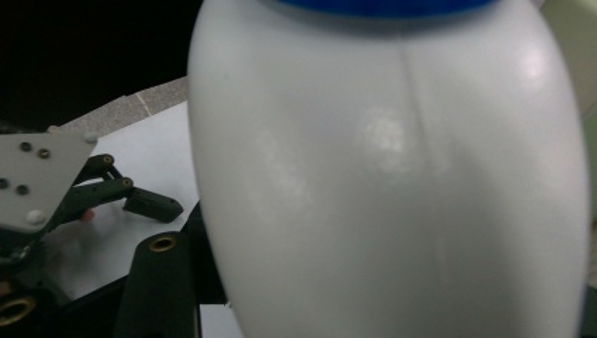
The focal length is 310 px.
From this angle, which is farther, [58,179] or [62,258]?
[62,258]

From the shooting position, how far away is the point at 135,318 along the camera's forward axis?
0.052 meters

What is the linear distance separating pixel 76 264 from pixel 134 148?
0.120 meters

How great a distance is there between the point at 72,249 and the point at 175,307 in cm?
25.0

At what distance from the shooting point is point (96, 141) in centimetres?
16.6

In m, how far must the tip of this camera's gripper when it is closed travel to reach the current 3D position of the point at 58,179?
0.127

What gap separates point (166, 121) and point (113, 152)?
0.202ft

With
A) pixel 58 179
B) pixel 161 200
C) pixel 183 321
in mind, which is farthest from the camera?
pixel 161 200

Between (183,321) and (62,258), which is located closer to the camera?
(183,321)

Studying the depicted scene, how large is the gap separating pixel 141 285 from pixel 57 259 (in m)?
0.244

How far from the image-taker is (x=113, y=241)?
249 mm

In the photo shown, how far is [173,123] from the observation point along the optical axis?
333 mm

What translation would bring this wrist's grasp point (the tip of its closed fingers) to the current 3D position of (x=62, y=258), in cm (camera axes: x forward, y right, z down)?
(12.8, -19.5, 6.4)

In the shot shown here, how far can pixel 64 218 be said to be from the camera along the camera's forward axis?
20.4 centimetres

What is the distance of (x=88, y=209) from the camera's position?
231 millimetres

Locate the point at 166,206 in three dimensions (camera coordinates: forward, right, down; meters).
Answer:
(0.241, -0.103, 0.030)

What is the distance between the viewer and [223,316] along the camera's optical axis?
214mm

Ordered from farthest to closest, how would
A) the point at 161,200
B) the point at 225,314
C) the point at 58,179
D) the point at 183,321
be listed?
the point at 161,200
the point at 225,314
the point at 58,179
the point at 183,321

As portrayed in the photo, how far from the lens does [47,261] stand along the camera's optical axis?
23.8 centimetres

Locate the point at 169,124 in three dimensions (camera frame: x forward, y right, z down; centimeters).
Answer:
(33.2, -13.9, -4.8)

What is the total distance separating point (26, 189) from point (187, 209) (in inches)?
5.46

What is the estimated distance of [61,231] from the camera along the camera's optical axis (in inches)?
10.01

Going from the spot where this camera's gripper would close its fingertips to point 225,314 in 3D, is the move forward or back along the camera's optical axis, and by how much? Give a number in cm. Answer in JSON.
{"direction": "forward", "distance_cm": 10.2}

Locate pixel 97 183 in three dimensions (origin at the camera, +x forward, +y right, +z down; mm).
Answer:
(212, -140, 11)

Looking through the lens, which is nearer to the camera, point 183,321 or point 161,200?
point 183,321

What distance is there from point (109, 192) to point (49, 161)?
7.5 centimetres
